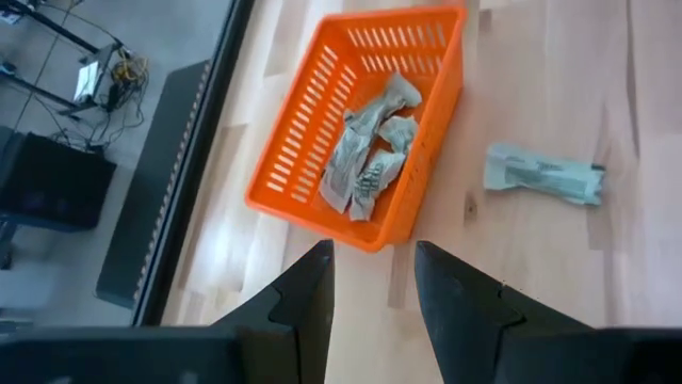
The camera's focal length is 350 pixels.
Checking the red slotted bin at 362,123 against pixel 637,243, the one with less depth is pixel 637,243.
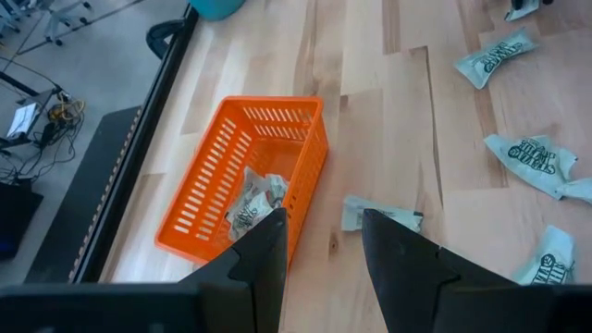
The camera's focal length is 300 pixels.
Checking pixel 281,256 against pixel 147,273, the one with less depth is pixel 281,256.
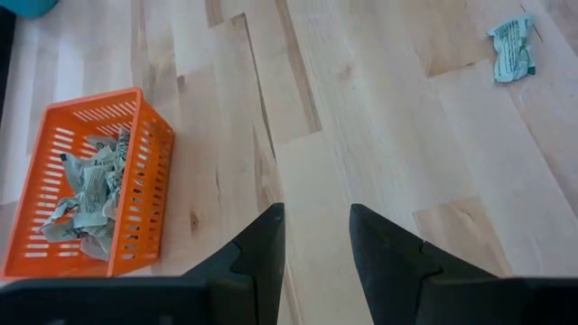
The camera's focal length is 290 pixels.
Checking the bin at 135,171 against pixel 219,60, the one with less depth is the bin at 135,171.
